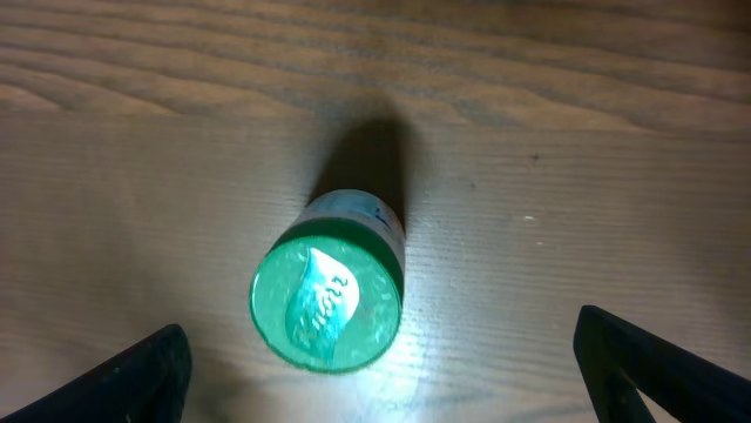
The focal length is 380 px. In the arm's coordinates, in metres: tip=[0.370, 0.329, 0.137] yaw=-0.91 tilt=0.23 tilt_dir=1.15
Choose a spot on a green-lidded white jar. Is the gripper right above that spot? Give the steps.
Green-lidded white jar: pixel (326, 289)
Where the gripper would land: (390, 253)
Error right in the picture ~ -0.026 m
Error up in the picture ~ -0.013 m
Picture right, in the arm's axes = (cos(yaw), sin(yaw)) = (cos(-0.91), sin(-0.91)) = (0.614, -0.790)
Picture up, in the arm's axes = (-sin(yaw), cos(yaw)) = (0.790, 0.614)
Move = error right * picture right + error up * picture up = -0.026 * (0.614, -0.790) + (-0.013) * (0.790, 0.614) = (-0.026, 0.013) m
Goal = tip + move = (0.370, 0.329) + (-0.026, 0.013) = (0.344, 0.342) m
Distance to move = sqrt((-0.026)**2 + 0.013**2) = 0.029 m
Lined up (within 0.02 m)? 0.029 >= 0.02, so no
